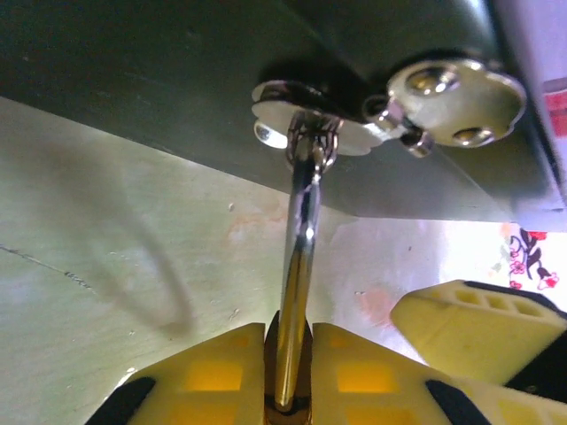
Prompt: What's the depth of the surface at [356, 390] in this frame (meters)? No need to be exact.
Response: Roughly 0.07m.

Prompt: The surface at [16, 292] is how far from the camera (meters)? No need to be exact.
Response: Roughly 0.07m.

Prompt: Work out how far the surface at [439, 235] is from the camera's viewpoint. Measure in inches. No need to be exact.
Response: Roughly 10in.

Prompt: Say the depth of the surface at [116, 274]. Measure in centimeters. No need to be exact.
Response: Roughly 9cm.

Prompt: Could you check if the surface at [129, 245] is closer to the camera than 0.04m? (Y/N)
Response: N.

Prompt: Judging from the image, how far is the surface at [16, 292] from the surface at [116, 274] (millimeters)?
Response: Roughly 21mm.

